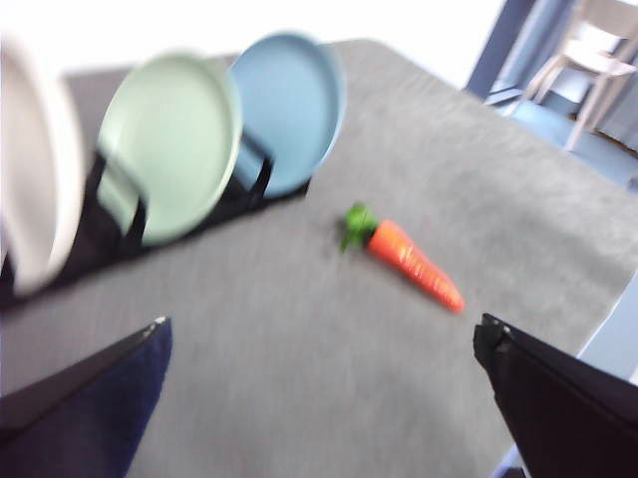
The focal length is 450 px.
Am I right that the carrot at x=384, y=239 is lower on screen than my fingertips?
no
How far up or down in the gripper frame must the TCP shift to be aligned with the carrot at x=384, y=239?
down by 11.8 cm
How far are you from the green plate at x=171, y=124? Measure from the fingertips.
43.8 cm
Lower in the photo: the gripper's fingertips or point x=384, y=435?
point x=384, y=435
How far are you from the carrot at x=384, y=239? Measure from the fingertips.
41.6 cm
